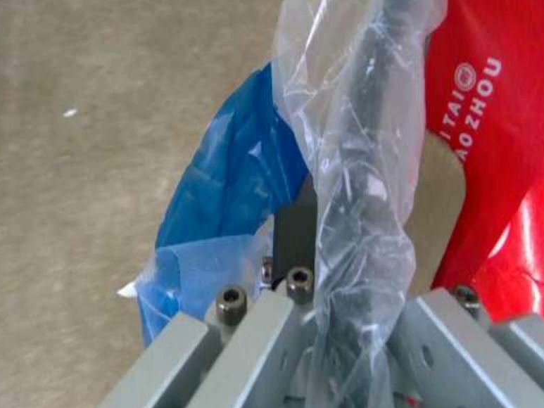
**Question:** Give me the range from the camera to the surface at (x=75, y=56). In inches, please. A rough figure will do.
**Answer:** about 19 inches

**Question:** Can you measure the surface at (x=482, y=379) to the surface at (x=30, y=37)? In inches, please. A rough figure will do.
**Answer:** about 24 inches

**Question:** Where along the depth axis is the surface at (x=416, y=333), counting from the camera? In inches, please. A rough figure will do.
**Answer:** about 4 inches

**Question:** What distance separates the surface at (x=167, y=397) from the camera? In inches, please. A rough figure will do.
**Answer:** about 3 inches

